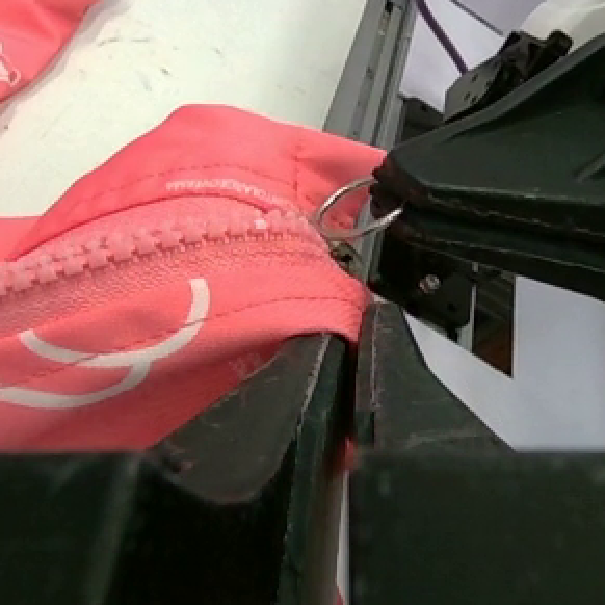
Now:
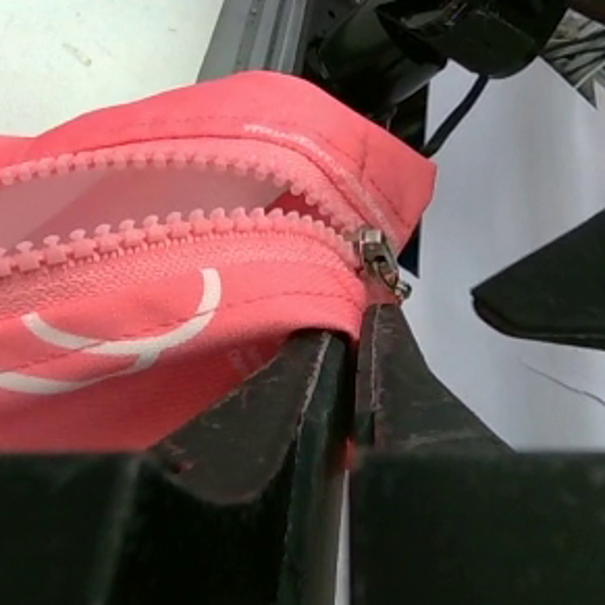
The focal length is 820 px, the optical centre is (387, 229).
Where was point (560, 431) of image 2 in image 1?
out of view
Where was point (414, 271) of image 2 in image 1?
[510, 370]
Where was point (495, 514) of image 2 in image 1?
on the gripper
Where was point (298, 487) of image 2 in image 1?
on the gripper
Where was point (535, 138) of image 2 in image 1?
out of view
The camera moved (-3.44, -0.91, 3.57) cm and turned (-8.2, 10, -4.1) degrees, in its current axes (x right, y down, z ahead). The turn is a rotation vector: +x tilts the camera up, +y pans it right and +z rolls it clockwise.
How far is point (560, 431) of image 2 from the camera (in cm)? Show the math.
Same point in image 1: out of view, so can't triangulate
Depth by eye: about 52.5 cm
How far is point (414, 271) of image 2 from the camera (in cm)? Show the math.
Same point in image 1: (510, 370)
Lens distortion: small
Without the rotation = (510, 370) rotated by (8.2, -10, 4.1) degrees = (359, 253)
Shift in x = 359 - 414 = -55 px
Pixels from centre = 359 - 387 = -28 px
Depth = (focal length * move right - pixels from centre * move ahead) / shift = (820 * (-3.44) - (-28) * 3.57) / (-55) = (-2820.8 - (-99.96)) / (-55) = -2720.84 / (-55) = 49.5 cm
